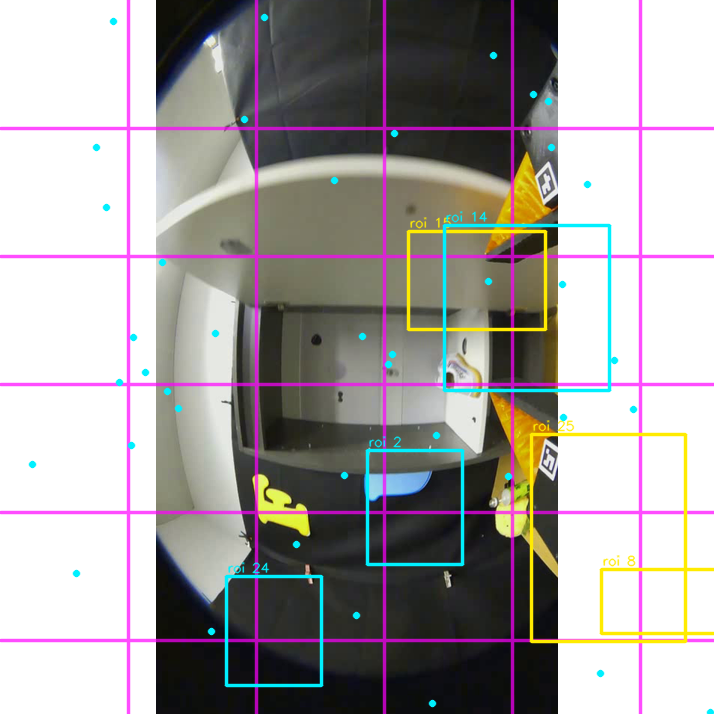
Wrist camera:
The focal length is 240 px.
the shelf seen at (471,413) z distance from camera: 501 mm
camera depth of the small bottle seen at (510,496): 465 mm
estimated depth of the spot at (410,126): 543 mm
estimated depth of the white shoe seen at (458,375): 510 mm
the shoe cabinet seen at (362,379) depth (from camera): 748 mm
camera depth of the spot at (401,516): 794 mm
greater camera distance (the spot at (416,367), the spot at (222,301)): The spot at (222,301)
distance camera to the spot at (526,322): 472 mm
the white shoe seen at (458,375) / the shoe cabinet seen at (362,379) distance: 339 mm
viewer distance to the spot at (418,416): 728 mm
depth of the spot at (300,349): 768 mm
